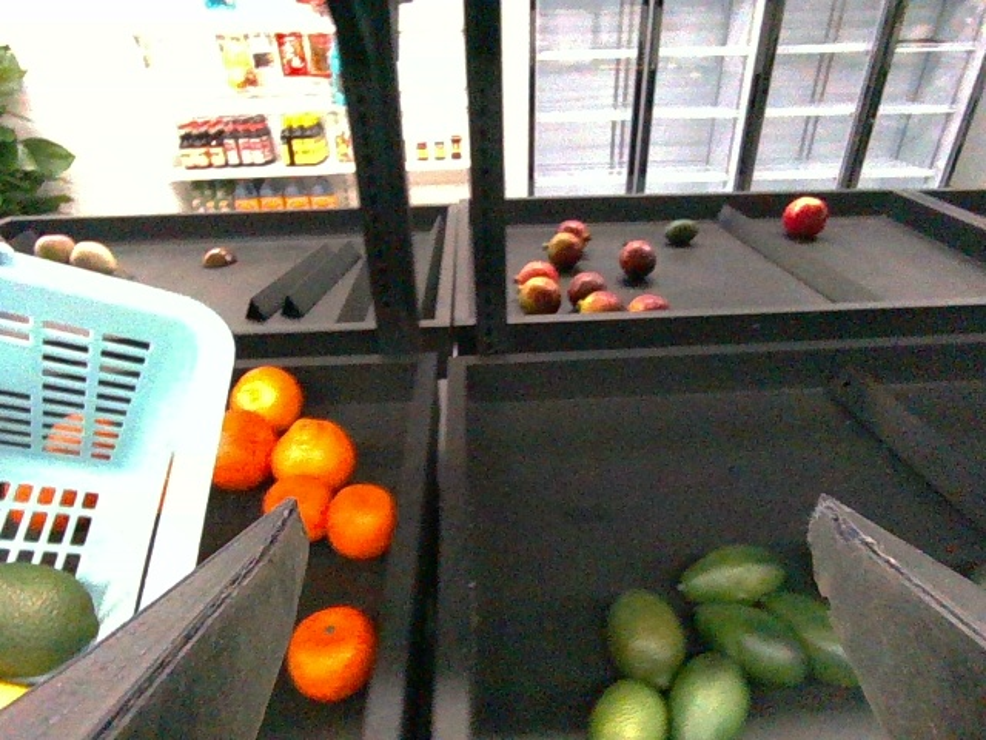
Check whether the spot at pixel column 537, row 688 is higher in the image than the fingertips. no
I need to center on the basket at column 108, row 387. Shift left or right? left
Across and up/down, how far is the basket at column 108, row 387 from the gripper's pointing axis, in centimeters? left: 25.9 centimeters / down: 13.4 centimeters
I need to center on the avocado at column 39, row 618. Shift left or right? left
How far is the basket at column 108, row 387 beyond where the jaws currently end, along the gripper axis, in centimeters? 26.2 centimeters
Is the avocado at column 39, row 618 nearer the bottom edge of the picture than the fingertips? yes
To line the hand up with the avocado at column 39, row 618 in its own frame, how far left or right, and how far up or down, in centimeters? left: 25.9 centimeters / down: 21.3 centimeters
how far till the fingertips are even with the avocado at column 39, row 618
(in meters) 0.147 meters
